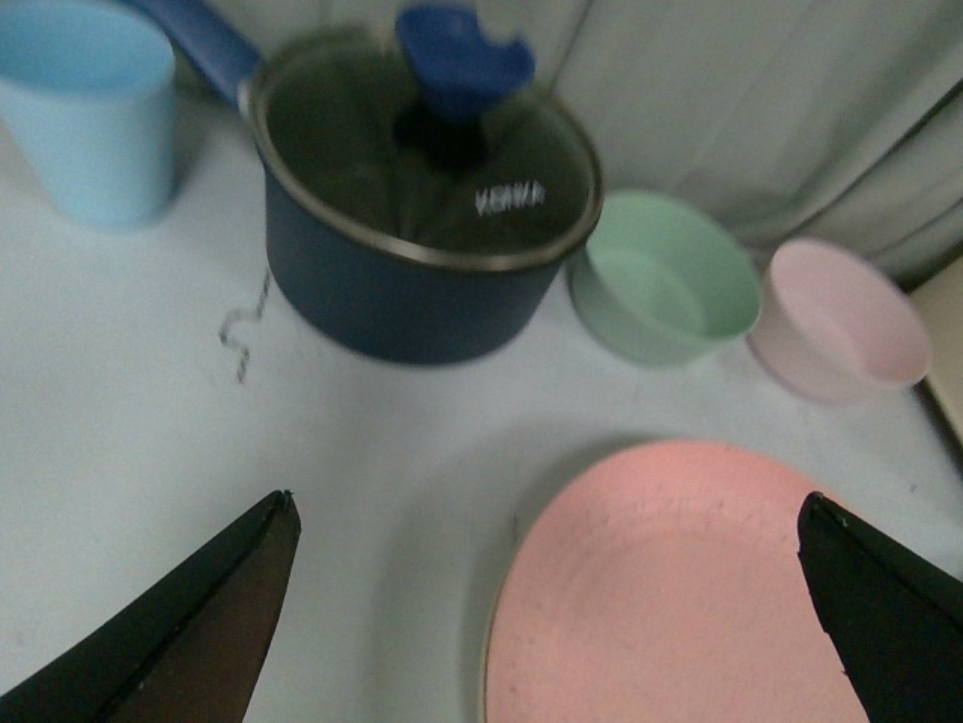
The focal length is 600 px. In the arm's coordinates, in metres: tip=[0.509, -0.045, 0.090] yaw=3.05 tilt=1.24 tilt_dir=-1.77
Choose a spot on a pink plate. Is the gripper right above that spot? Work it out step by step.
Pink plate: at (653, 601)
Spot straight below the gripper: (363, 698)
Offset right in the picture: about 0.124 m
Offset up in the picture: about 0.047 m
Picture right, in the arm's axes = (cos(yaw), sin(yaw)) = (cos(3.05), sin(3.05)) = (-0.996, 0.091)
Picture up, in the arm's axes = (-sin(yaw), cos(yaw)) = (-0.091, -0.996)
Move = offset right * picture right + offset up * picture up = 0.124 * (-0.996, 0.091) + 0.047 * (-0.091, -0.996) = (-0.128, -0.036) m
New position = tip + move = (0.509, -0.045) + (-0.128, -0.036) = (0.381, -0.081) m
Length of the move = sqrt((-0.128)^2 + (-0.036)^2) = 0.133 m
Lined up (within 0.02 m)? 0.133 >= 0.02, so no
